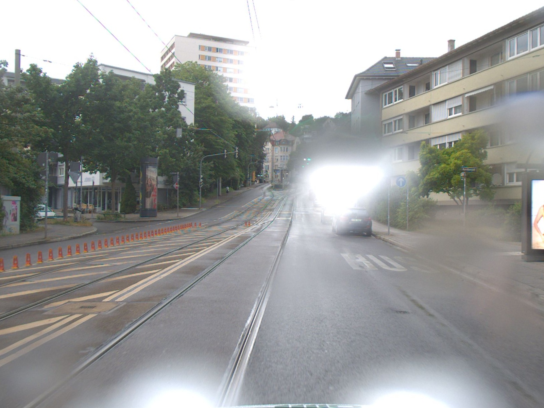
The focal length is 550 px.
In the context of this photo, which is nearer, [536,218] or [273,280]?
[273,280]

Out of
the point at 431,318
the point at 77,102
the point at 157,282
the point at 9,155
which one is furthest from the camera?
the point at 77,102

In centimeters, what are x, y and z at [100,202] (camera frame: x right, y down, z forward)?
(-1908, -18, 6170)

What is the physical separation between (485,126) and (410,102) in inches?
374

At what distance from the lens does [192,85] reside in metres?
66.7

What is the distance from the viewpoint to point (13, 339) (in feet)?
20.3

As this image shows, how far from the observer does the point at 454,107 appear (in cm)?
4387

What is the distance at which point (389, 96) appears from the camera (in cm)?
5616

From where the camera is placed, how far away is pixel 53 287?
9.83m

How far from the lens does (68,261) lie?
560 inches

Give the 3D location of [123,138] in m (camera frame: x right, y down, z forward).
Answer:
(-12.22, -5.16, 45.48)

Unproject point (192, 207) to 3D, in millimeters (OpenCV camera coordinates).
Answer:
(-8717, 375, 60931)

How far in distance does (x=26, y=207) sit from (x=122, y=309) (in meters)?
21.2

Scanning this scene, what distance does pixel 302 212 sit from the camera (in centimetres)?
5247

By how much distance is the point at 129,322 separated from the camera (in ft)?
22.8

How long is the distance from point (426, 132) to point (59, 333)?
44751 mm

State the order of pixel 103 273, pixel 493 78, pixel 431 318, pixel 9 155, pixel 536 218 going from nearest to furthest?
pixel 431 318, pixel 103 273, pixel 536 218, pixel 9 155, pixel 493 78

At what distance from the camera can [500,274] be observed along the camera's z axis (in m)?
11.1

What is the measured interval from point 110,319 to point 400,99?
160 ft

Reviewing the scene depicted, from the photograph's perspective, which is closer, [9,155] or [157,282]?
[157,282]

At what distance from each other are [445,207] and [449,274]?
35.5 metres

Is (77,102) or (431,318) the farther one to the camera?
(77,102)

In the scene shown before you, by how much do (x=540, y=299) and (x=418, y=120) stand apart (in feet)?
147
